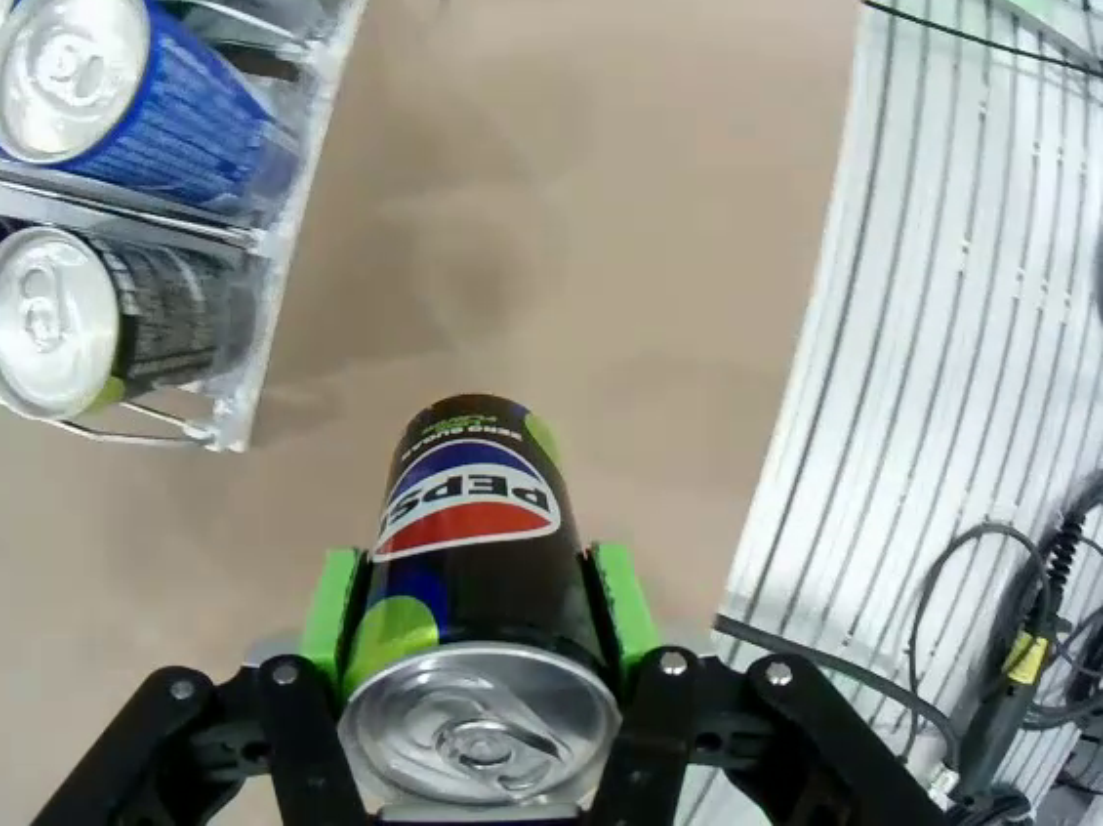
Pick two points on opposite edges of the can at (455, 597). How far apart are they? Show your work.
Real size ≈ 4.0 cm
Endpoints: (367, 594), (588, 604)
Size in the image = √((588 − 367)² + (604 − 594)²) = 221 px
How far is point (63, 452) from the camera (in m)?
0.298
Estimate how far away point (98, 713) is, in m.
0.312
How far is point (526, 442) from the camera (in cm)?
16.8
